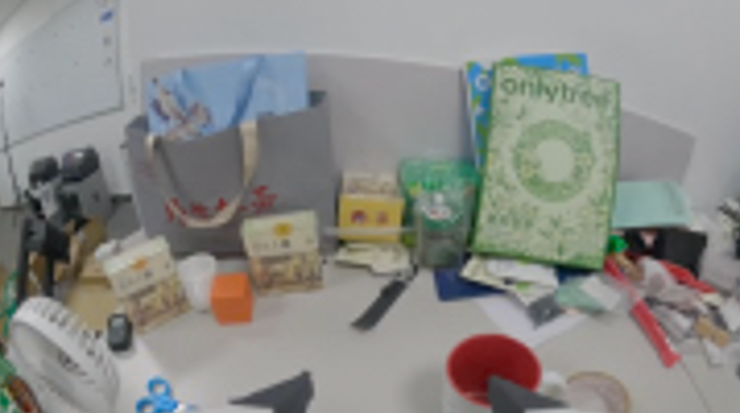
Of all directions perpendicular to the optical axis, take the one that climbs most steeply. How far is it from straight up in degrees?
28

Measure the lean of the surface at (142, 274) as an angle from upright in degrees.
2

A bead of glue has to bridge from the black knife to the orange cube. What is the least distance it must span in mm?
133

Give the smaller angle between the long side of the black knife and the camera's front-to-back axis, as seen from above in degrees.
36

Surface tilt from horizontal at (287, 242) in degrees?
87

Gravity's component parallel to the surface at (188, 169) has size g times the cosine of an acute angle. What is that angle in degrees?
1

